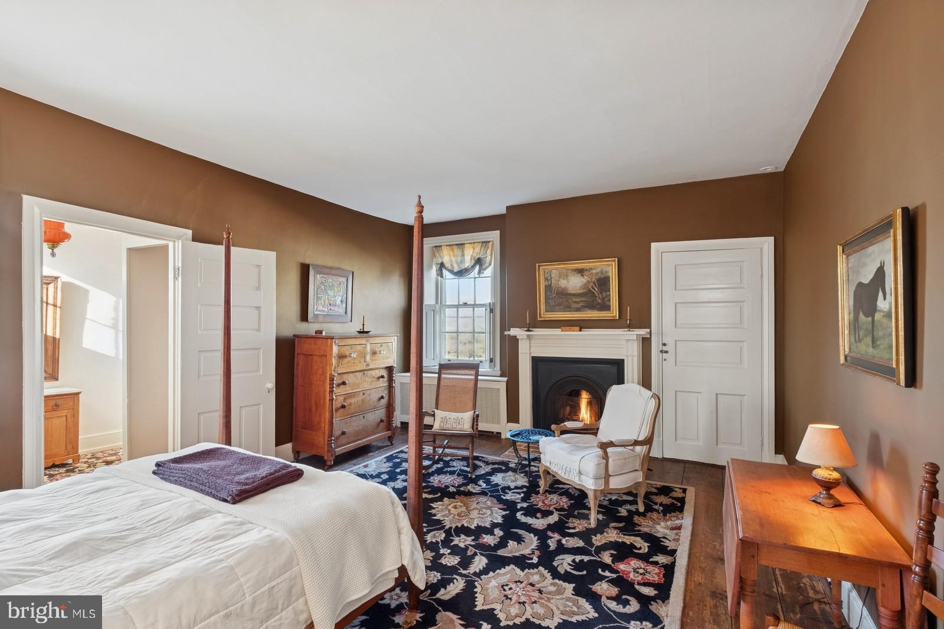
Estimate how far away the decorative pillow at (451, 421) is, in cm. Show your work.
Edges: (433, 419), (473, 420)
Physical span ≈ 36.1 cm
Span in pixels = √((473 − 433)² + (420 − 419)²) = 40 px
Focal length ≈ 450 px
Depth = focal length × physical span / span in pixels = 450 × 36.1 / 40 = 406.1 cm
